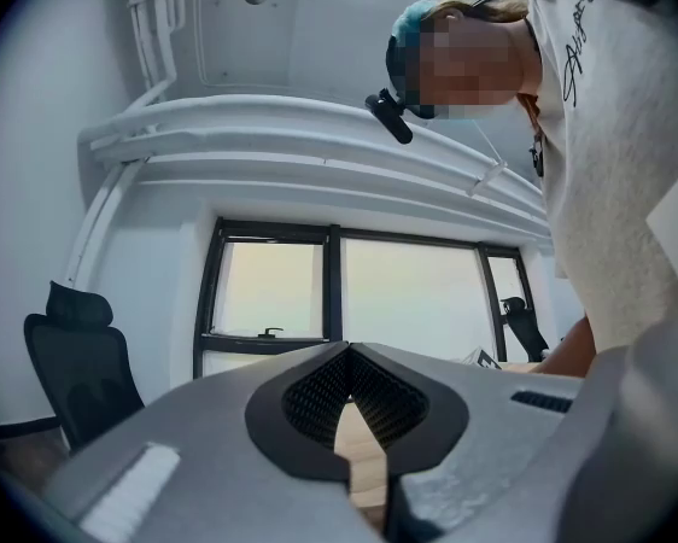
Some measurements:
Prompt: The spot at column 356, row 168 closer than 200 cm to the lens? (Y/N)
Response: Y

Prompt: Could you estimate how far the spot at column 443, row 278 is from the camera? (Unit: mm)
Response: 1592 mm

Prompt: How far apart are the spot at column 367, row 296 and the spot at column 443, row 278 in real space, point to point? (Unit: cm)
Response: 79.9 cm

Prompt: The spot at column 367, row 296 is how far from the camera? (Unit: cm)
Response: 142.4 cm

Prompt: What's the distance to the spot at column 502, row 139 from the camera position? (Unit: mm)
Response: 1668 mm

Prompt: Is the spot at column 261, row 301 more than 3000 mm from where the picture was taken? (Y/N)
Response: N

